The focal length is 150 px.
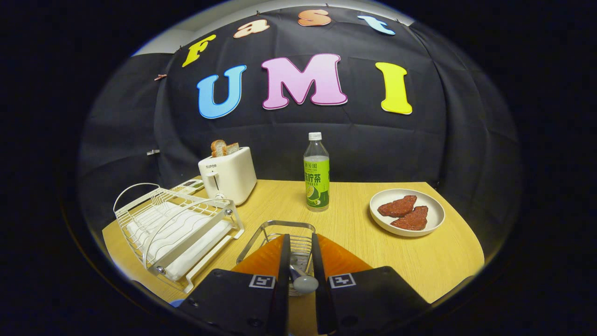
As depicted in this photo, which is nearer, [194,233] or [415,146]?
[194,233]

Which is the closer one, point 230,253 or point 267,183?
point 230,253

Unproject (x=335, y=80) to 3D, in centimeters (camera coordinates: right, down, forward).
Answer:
(13.1, -42.7, 48.6)

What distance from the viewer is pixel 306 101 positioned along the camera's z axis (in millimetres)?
532

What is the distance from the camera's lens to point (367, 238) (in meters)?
0.256

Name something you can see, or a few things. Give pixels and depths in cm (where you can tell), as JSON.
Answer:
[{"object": "plate", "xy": [433, 214]}, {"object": "spoon", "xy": [303, 281]}, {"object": "toaster", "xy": [228, 176], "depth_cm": 36.8}, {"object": "wire basket", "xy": [300, 245]}, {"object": "dish rack", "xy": [175, 228]}, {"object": "bottle", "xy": [316, 171], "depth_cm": 33.1}]

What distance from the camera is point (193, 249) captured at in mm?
209

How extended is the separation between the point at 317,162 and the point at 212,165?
267 millimetres

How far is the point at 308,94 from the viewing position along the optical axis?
0.521m

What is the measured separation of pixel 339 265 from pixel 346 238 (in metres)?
0.205

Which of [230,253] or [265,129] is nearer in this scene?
[230,253]

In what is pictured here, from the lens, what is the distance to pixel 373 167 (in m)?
0.594

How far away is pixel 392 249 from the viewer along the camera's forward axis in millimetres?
211

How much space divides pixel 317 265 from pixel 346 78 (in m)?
0.667

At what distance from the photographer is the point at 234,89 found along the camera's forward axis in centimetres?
54.4

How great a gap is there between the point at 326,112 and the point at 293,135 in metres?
0.166

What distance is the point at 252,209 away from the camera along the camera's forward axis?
397 millimetres

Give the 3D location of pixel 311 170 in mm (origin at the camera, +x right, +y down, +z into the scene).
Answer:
(20, -10, 335)
